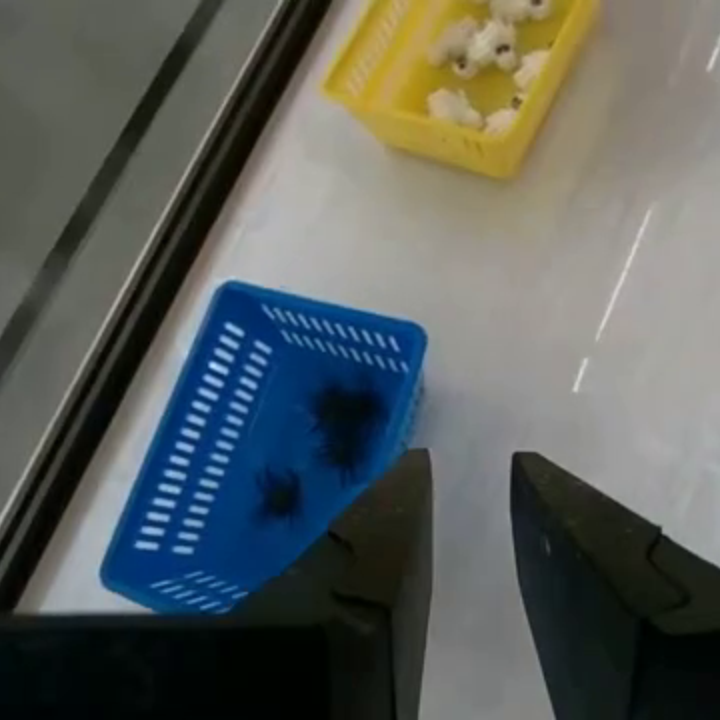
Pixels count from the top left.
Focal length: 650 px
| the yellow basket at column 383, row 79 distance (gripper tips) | 0.32 m. |
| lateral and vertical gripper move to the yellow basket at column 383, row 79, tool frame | Left: 0.03 m and up: 0.08 m. |
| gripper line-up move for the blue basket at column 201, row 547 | Left: 0.12 m and down: 0.15 m. |
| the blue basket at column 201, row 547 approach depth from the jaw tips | 0.19 m. |
